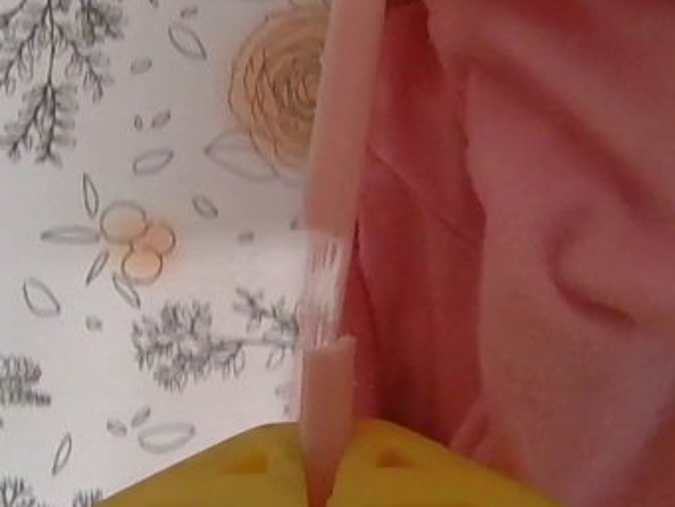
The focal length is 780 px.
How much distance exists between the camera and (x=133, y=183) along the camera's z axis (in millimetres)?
164

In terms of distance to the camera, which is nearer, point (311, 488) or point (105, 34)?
point (311, 488)

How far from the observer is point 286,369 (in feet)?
0.551

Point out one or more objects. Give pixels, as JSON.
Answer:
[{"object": "pink t-shirt", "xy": [652, 88]}]

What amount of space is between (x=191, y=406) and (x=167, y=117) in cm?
6.2

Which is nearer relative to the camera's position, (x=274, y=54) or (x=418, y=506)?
(x=418, y=506)

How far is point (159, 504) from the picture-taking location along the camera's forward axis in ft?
0.242

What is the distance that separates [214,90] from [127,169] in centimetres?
2.6

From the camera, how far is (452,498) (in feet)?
0.247

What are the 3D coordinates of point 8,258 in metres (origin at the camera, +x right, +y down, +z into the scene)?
(-0.068, 0.001, 0.158)

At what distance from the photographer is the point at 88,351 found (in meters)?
0.161

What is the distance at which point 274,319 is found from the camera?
6.61 inches

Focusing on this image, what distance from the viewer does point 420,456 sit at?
0.273 feet

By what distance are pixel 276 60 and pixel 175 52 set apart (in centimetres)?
2.2

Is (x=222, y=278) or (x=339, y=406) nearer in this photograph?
(x=339, y=406)

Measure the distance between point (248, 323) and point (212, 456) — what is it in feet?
0.276

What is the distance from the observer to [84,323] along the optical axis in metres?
0.161

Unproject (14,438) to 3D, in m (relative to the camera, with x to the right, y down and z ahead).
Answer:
(-0.065, 0.037, 0.158)
